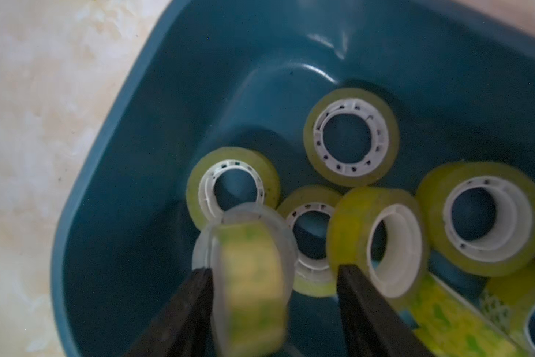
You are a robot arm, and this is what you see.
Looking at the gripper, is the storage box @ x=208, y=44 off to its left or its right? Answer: Left
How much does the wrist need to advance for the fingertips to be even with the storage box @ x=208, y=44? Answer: 5.5 cm
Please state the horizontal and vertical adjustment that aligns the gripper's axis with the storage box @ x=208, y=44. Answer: Left by 2.9 cm, then up by 7.7 cm
